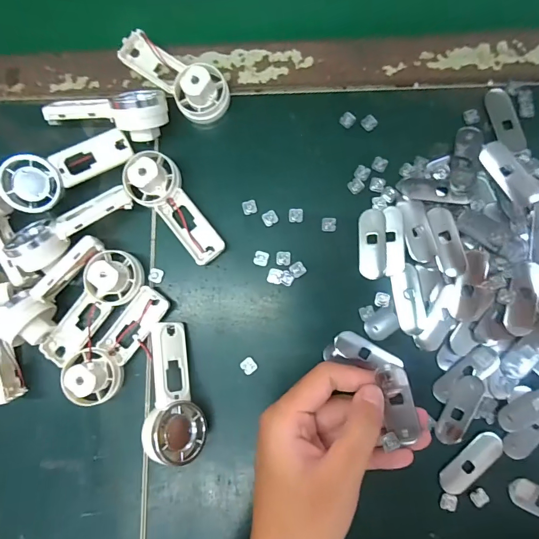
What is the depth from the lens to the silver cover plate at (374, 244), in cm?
28.3
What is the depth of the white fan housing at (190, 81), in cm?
29.2
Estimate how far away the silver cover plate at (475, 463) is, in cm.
26.6
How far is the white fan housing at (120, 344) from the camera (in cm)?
28.1
